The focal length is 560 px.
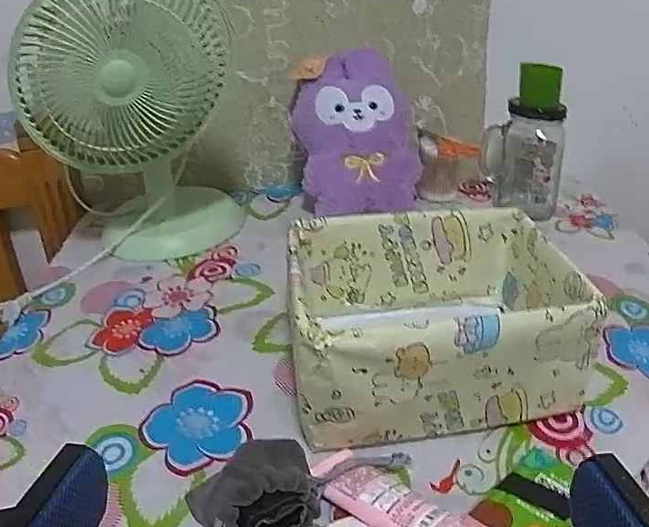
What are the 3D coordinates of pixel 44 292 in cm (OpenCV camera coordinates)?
(-30.1, 2.8, 54.7)

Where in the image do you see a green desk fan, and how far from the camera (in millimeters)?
(125, 101), 470 millimeters

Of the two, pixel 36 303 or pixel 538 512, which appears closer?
pixel 538 512

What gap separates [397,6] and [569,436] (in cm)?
55.1

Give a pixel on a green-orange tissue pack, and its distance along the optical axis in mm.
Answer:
(530, 514), 272 mm

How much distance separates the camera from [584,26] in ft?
2.21

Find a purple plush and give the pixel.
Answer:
[353,146]

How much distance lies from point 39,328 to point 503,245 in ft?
1.43

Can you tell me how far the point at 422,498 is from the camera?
11.64 inches

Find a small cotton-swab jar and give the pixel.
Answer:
(444,174)

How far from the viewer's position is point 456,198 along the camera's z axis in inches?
28.19

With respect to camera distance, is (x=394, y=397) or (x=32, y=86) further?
(x=32, y=86)

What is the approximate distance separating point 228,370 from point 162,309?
0.12 meters

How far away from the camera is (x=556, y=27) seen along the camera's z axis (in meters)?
0.68

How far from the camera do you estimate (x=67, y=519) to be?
87 millimetres

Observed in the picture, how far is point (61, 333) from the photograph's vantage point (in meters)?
0.48

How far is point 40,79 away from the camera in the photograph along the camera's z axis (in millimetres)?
456

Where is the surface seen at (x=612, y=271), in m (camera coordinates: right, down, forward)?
(0.311, 0.006, 0.549)

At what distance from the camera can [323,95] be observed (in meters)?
0.64

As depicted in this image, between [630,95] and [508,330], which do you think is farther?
[630,95]

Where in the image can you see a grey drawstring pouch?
(262, 496)

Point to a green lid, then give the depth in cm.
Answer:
[542, 86], 58.9 cm

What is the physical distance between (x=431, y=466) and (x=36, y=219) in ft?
2.08
